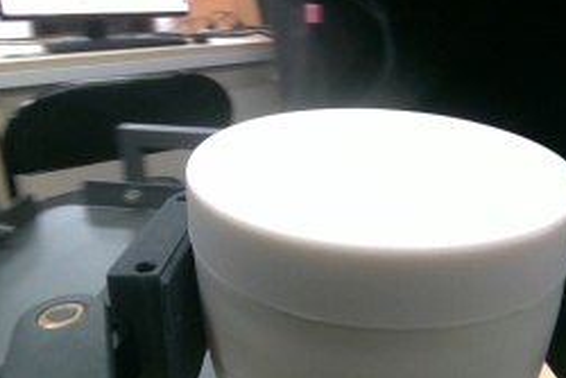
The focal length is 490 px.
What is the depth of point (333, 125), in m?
0.095
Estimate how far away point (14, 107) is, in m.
1.169
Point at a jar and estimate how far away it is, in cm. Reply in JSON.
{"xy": [383, 254], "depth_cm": 5.5}
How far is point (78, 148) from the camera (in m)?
0.841
